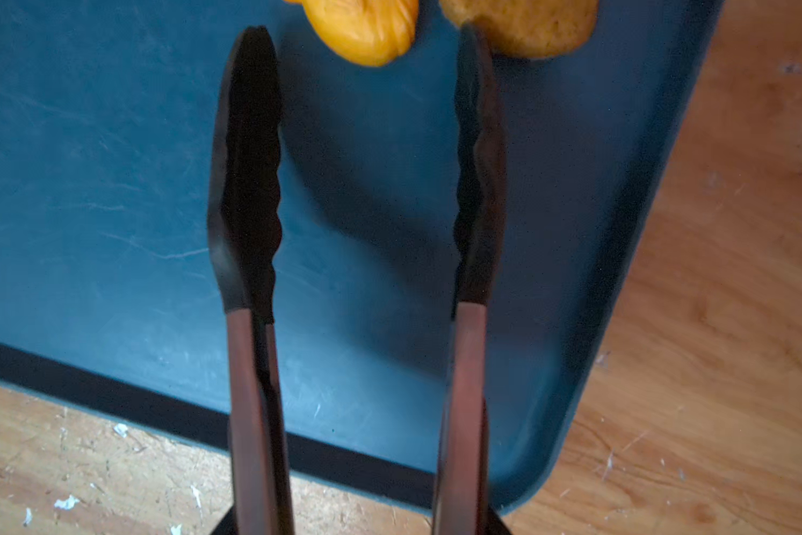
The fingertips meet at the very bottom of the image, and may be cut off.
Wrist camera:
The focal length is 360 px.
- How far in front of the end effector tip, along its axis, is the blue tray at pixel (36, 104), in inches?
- That'd be 3.7 in.
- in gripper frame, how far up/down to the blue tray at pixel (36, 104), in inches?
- The gripper should go 3.5 in up.
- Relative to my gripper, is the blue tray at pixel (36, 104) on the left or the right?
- Left!
